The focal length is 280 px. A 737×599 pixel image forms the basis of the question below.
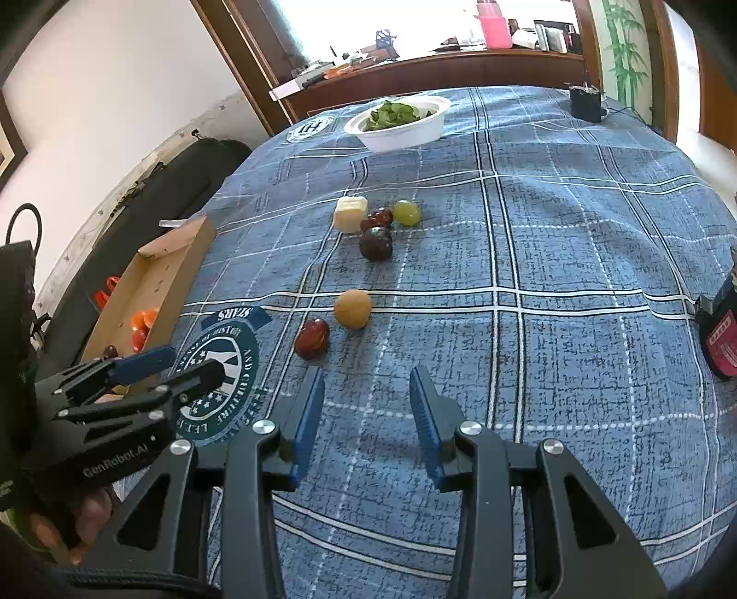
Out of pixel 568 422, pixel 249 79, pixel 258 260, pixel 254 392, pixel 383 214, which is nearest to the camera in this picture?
pixel 568 422

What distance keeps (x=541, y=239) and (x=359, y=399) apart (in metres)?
0.174

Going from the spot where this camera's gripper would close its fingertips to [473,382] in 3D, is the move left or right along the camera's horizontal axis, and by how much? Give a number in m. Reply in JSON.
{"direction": "right", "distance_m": 0.058}

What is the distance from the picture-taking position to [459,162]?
274mm

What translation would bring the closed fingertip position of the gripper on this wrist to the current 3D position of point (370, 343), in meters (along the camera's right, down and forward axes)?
(0.002, -0.011, 0.052)

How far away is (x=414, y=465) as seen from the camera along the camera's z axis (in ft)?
0.413

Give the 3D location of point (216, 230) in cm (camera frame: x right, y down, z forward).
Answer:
(-24.0, -11.9, 40.3)

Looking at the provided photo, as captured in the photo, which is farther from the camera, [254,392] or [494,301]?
[254,392]

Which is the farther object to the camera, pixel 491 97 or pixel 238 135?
pixel 238 135

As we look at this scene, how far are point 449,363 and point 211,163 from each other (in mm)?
1380

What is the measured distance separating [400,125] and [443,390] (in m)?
0.293

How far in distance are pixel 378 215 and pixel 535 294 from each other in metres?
0.143

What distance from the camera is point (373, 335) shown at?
0.607ft

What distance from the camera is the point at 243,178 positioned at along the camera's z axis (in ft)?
1.679

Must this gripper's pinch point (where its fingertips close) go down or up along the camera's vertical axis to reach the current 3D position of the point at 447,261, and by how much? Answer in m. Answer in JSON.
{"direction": "up", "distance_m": 0.068}

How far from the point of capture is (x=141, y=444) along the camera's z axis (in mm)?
75

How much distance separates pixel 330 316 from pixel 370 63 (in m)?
0.962

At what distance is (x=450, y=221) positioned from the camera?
22.4 centimetres

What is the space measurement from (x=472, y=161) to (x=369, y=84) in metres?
0.714

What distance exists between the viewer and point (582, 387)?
11.3 cm

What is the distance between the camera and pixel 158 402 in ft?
0.331

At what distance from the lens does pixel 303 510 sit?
0.126 m

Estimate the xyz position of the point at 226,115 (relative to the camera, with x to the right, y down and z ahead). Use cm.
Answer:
(-78.5, -106.4, 120.2)

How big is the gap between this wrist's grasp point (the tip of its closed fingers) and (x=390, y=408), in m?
0.033

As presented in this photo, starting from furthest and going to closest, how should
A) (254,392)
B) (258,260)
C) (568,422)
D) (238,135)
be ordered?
1. (238,135)
2. (258,260)
3. (254,392)
4. (568,422)

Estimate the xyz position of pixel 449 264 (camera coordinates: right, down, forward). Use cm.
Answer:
(6.1, -2.9, 19.8)

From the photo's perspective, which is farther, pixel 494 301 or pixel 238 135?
pixel 238 135
